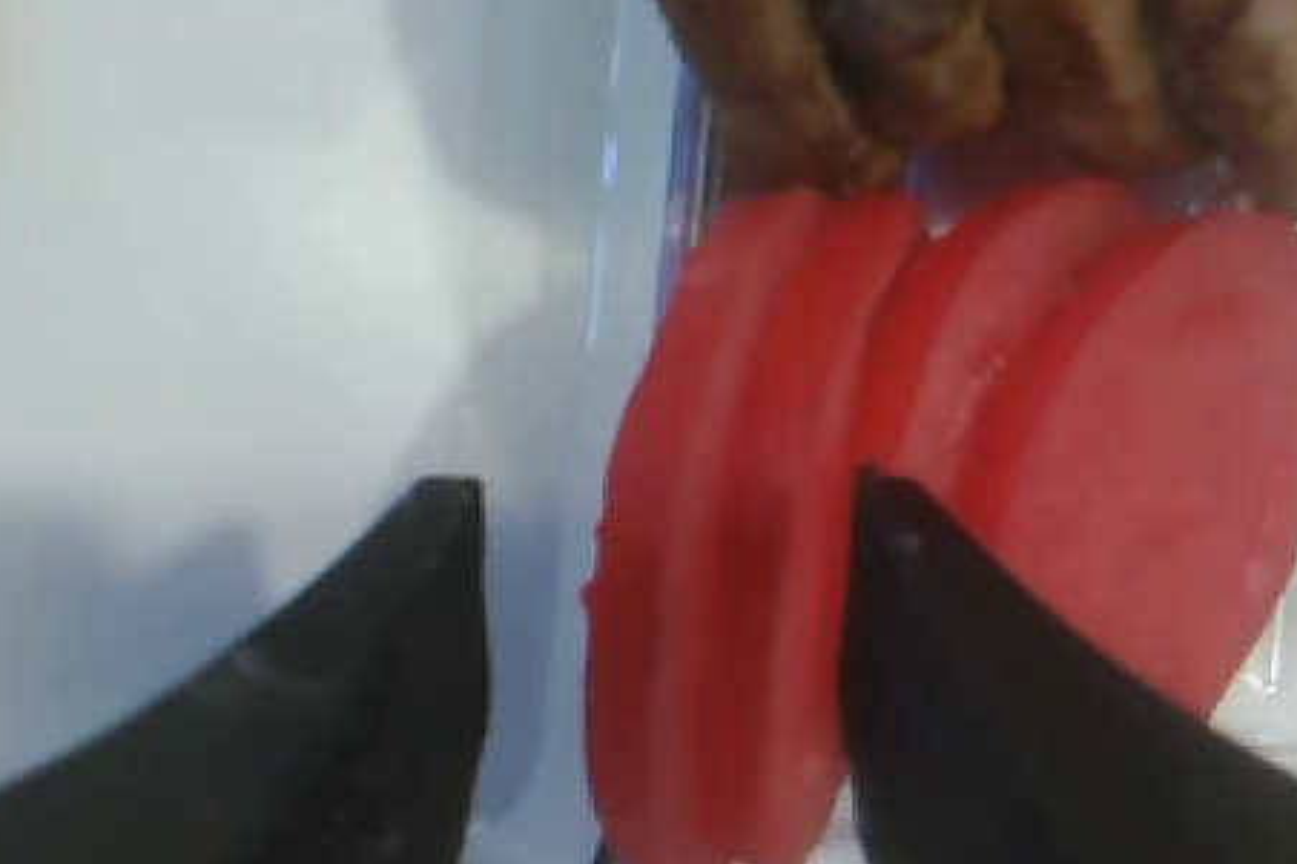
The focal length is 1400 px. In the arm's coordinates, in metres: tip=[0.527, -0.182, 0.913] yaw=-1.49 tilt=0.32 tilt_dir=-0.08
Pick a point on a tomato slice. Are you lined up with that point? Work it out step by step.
Tomato slice: pixel (724, 543)
Going straight down, the gripper lands at: (664, 558)
Offset right in the picture ≈ 0.006 m
Offset up in the picture ≈ 0.001 m
Picture right, in the arm's axes = (cos(yaw), sin(yaw)) = (cos(-1.49), sin(-1.49)) = (0.081, -0.997)
Picture up, in the arm's axes = (-sin(yaw), cos(yaw)) = (0.997, 0.081)
Move = offset right * picture right + offset up * picture up = 0.006 * (0.081, -0.997) + 0.001 * (0.997, 0.081) = (0.001, -0.006) m
New position = tip + move = (0.527, -0.182) + (0.001, -0.006) = (0.528, -0.188) m
Distance to move = sqrt(0.001^2 + (-0.006)^2) = 0.006 m
Lined up (within 0.02 m)? 0.006 < 0.02, so yes
